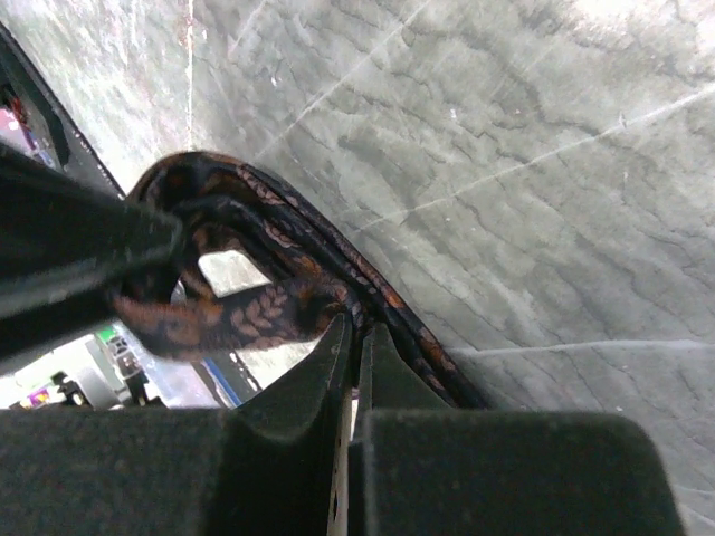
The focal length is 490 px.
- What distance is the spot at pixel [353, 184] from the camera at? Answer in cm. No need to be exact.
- 13 centimeters.
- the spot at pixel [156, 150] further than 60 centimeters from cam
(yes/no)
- No.
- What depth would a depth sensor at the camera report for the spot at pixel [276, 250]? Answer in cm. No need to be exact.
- 16 centimeters.
